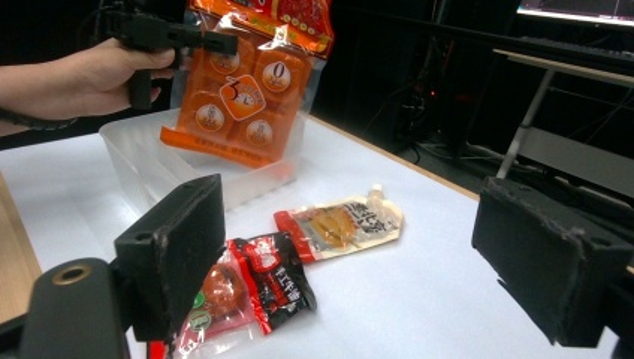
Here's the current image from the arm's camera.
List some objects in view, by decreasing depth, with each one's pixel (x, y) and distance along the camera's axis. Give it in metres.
- clear plastic bin: [147, 169]; 0.446 m
- clear spouted food pouch: [350, 225]; 0.396 m
- red snack packet: [222, 305]; 0.283 m

